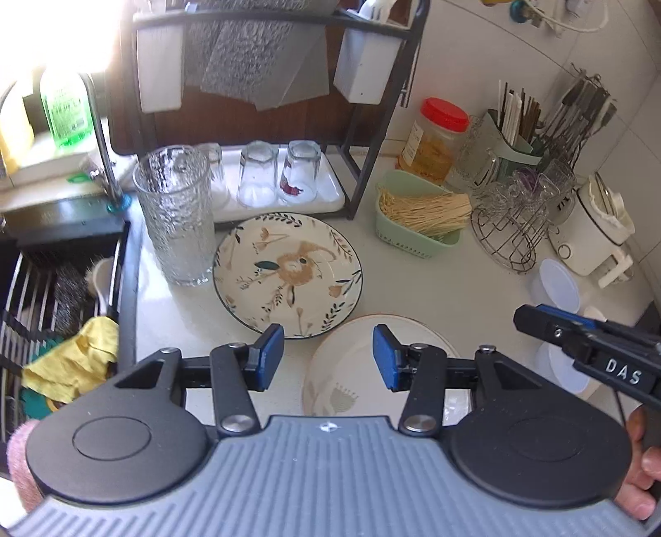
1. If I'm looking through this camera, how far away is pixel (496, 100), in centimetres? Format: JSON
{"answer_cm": 53.3}
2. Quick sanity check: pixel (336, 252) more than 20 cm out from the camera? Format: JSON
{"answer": true}
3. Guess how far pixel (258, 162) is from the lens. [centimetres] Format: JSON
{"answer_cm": 40.0}
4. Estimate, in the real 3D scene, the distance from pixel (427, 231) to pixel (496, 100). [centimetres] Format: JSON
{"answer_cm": 38.2}
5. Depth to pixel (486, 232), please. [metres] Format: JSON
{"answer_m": 0.543}
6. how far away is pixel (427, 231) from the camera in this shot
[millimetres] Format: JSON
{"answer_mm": 438}
